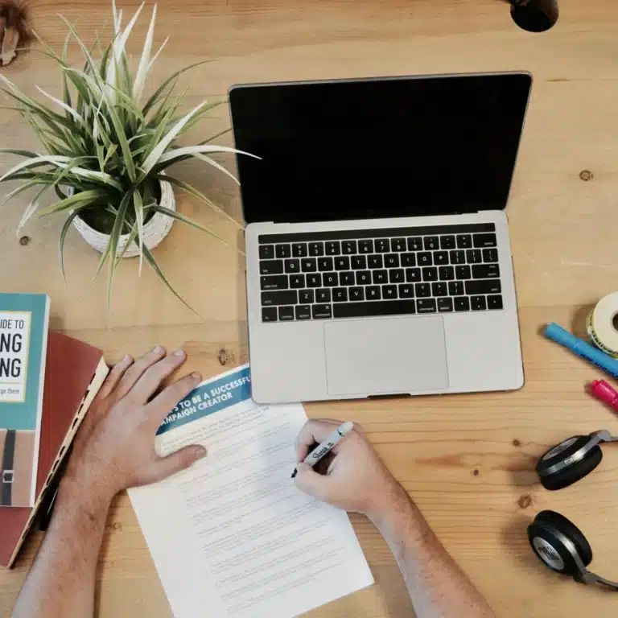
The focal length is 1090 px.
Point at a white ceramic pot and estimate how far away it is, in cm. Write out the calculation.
Location: (150, 228)
Edges: (87, 242), (175, 210)
Apparent span = √((175 − 87)² + (242 − 210)²) = 94 px
Actual span ≈ 10.4 cm
Depth = focal length × actual span / apparent span = 1090 × 10.4 / 94 = 120.6 cm
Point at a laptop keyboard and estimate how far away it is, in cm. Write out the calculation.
Location: (379, 272)
Edges: (261, 279), (497, 267)
Apparent span = √((497 − 261)² + (279 − 267)²) = 236 px
Actual span ≈ 27.1 cm
Depth = focal length × actual span / apparent span = 1090 × 27.1 / 236 = 125.2 cm
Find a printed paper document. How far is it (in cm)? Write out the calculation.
Location: (243, 512)
Edges: (190, 394), (289, 616)
Apparent span = √((289 − 190)² + (616 − 394)²) = 243 px
Actual span ≈ 26.8 cm
Depth = focal length × actual span / apparent span = 1090 × 26.8 / 243 = 120.2 cm
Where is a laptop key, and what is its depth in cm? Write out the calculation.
Location: (374, 309)
Edges: (333, 311), (414, 306)
Apparent span = √((414 − 333)² + (311 − 306)²) = 81 px
Actual span ≈ 9.3 cm
Depth = focal length × actual span / apparent span = 1090 × 9.3 / 81 = 125.1 cm
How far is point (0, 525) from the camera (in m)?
1.157
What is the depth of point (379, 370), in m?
1.233
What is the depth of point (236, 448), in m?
1.225
